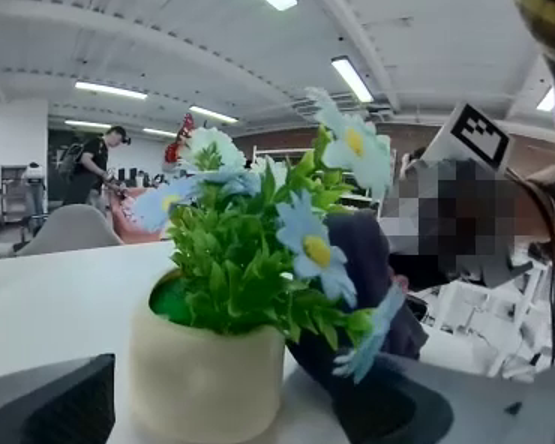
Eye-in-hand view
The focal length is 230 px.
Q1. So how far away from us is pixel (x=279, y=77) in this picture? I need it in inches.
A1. About 145.7 inches.

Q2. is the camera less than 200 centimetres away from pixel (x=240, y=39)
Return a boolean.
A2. False

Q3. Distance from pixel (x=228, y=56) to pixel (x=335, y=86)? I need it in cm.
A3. About 189.2 centimetres.

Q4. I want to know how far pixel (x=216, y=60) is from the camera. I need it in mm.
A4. About 3034 millimetres.

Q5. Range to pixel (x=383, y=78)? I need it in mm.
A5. About 3108 millimetres.

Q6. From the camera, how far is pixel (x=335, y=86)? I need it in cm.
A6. About 383.6 centimetres.

